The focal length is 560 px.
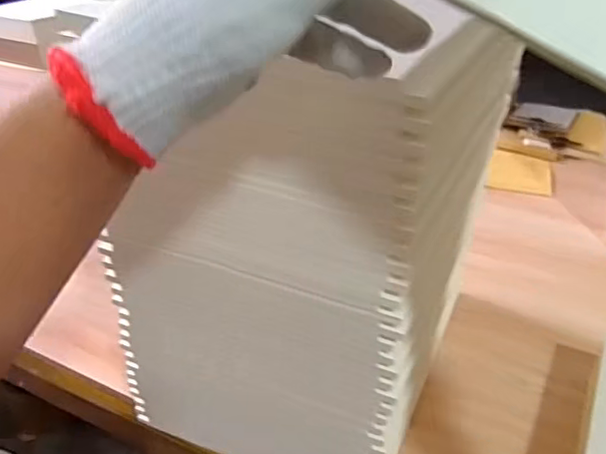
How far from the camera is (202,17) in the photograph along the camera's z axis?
18.3 cm

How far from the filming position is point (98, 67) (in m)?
0.184

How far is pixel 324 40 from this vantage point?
259 millimetres

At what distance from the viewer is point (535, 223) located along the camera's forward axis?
0.982 m

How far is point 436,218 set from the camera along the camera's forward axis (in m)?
0.591

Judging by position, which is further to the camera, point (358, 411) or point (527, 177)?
point (527, 177)

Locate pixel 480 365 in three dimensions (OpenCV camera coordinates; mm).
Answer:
(227, 177, 700)

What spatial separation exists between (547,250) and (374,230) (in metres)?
0.690

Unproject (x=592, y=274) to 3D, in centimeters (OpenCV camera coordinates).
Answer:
(48.1, 7.9, 90.2)

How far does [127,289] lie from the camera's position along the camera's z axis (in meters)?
0.523

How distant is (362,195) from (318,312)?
11.0 centimetres

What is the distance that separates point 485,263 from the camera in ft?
3.277

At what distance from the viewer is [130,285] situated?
52.0cm

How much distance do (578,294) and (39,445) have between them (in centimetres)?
141.6

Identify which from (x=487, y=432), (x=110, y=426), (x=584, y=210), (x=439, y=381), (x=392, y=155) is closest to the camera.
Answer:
(x=392, y=155)

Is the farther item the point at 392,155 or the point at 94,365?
the point at 94,365

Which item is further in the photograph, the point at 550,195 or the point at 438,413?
the point at 550,195

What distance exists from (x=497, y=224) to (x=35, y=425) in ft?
4.480

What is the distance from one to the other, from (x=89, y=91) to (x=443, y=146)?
0.440 m

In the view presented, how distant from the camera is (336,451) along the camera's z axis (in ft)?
1.685

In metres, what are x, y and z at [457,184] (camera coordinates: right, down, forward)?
(0.164, -0.045, 0.583)

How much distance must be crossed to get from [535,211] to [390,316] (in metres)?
0.714

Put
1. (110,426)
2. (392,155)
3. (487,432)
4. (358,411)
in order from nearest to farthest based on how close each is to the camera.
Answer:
(392,155), (358,411), (487,432), (110,426)
